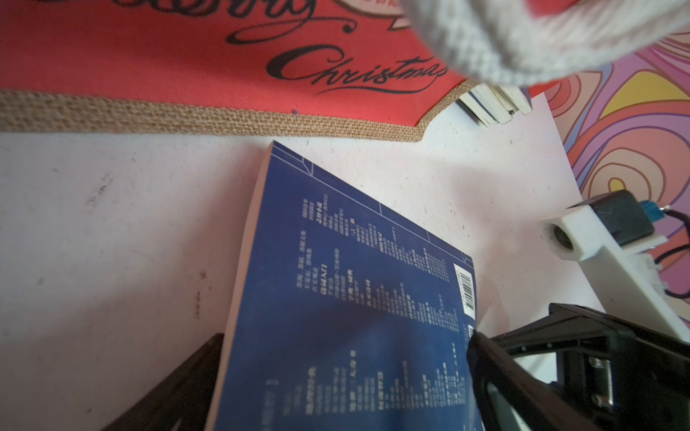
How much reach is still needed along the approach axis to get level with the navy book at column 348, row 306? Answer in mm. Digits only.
13
